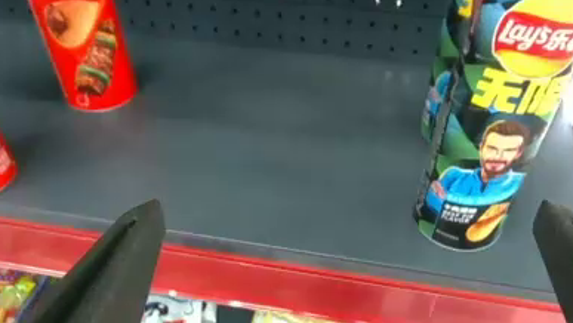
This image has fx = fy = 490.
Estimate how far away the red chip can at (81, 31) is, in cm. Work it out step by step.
Physical size: about 6.2 cm
Edge pixels: (46, 45), (117, 19)
Size in pixels = sqrt((117 - 46)^2 + (45 - 19)^2) = 76 px
Distance = focal length * physical size / size in pixels = 490 * 6.2 / 76 = 40.0 cm
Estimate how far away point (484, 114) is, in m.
0.27
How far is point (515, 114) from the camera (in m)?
0.27
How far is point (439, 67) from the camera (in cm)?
39.6
